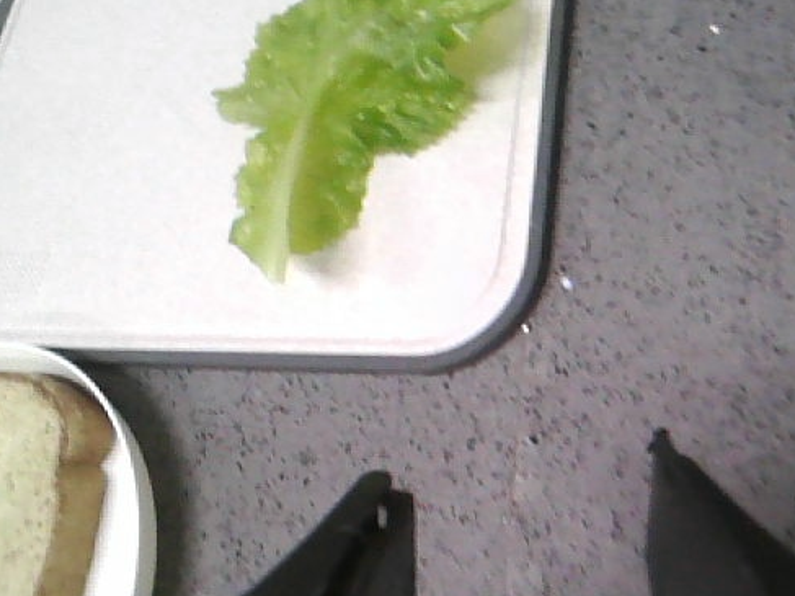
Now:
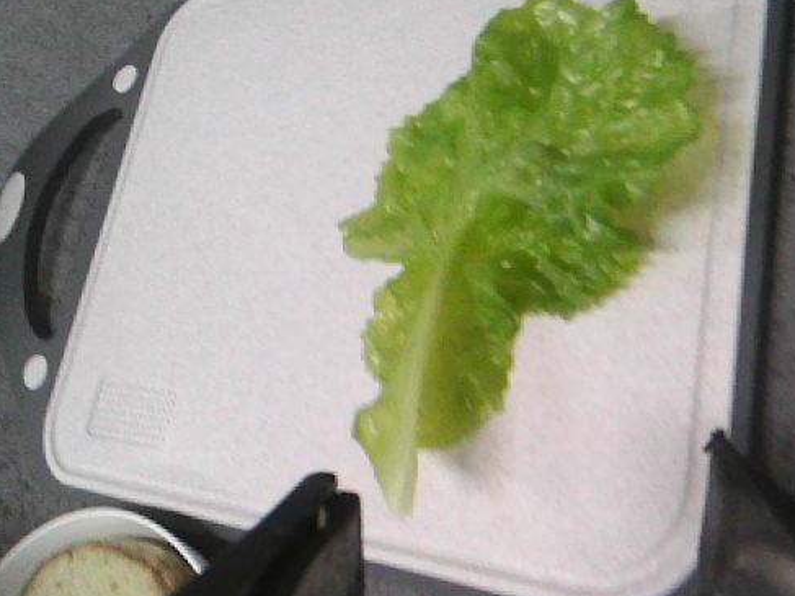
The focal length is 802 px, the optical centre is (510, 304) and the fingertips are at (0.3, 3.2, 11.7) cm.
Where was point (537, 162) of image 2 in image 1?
[386, 26]
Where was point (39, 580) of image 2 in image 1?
out of view
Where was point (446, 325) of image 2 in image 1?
[310, 161]
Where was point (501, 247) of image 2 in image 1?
[356, 104]
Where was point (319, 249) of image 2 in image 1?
[191, 123]
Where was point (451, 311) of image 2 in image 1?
[314, 151]
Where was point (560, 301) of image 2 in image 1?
[405, 142]
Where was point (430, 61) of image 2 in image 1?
out of view
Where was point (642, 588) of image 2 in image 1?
[466, 329]
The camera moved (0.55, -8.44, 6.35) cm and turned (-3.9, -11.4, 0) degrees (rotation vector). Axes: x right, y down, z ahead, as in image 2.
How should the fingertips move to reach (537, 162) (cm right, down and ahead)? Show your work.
In image 1: (386, 26)
Lens distortion: small
Corrected for the turn = (386, 26) rotated by (3.9, 11.4, 0) degrees = (545, -33)
Disparity in y = -33 − 162 = -195 px
Pixels from centre = -33 − 304 = -337 px
Depth = (focal length × move down − pixels from centre × move ahead) / disparity = (802 × (-8.44) − (-337) × 6.35) / (-195) = (-6768.88 − (-2139.95)) / (-195) = -4628.93 / (-195) = 23.7 cm
Right of the camera = (x − centre x) × depth / focal length = (537 − 510) × 23.7 / 802 = 0.8 cm
Down from the camera = (y − centre y) × depth / focal length = (162 − 304) × 23.7 / 802 = -4.2 cm
From the fingertips = (right, down, depth) − fingertips = (0.8, -4.2, 23.7) − (0.3, 3.2, 11.7) = (0.5, -7.4, 12.0) cm
Between the fingers? no
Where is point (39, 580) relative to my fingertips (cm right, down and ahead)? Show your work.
In image 1: out of view, so can't triangulate
Depth ≈ 29.8 cm
Right of the camera ≈ -17.3 cm
Down from the camera ≈ 10.1 cm
From the fingertips = (right, down, depth) − fingertips = (-17.3, 10.1, 29.8) − (0.3, 3.2, 11.7) = (-17.6, 6.9, 18.1) cm
Between the fingers? no
